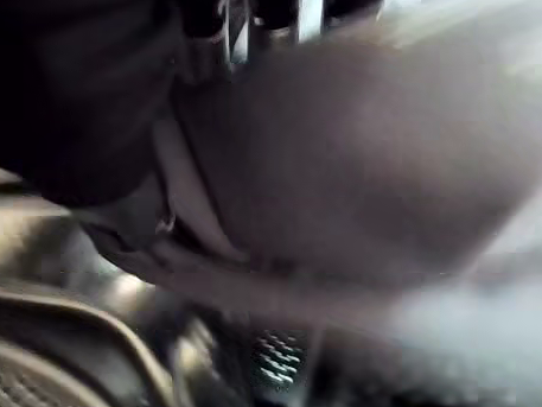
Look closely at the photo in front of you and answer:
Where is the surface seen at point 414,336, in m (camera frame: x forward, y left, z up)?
(0.103, -0.037, -0.034)

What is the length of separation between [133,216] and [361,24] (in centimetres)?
7.1

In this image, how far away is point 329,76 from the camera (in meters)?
0.091

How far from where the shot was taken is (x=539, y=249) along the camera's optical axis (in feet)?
0.318

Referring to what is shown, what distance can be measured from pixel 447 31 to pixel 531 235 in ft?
0.176

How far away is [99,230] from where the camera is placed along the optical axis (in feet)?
0.283

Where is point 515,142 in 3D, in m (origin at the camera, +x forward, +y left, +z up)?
(0.095, -0.057, 0.014)

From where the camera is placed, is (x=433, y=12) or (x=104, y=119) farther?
(x=433, y=12)

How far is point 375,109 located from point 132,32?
0.194 ft

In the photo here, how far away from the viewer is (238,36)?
0.088 m

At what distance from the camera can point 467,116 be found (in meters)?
0.094

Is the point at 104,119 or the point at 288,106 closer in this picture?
the point at 104,119

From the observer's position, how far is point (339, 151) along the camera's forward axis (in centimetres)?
9.0

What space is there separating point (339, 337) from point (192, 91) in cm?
7.6

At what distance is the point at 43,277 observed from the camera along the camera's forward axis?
0.137 m

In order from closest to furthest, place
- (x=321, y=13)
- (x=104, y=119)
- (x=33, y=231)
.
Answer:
(x=104, y=119) < (x=321, y=13) < (x=33, y=231)

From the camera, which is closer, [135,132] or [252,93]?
[135,132]

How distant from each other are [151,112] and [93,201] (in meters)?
0.024

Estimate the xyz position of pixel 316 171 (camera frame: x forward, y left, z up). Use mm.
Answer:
(91, -11, 8)

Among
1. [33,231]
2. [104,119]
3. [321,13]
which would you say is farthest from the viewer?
[33,231]

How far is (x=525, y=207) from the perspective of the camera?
0.096 metres

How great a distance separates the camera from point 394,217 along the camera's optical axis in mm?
94
